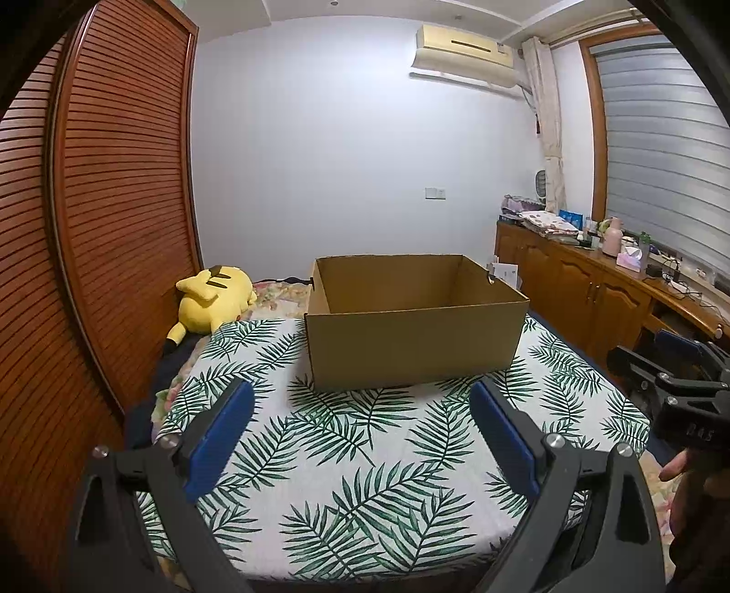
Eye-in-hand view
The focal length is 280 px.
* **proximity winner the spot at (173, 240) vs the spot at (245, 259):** spot at (173, 240)
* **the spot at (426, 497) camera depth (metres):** 0.2
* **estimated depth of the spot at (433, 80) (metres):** 1.6
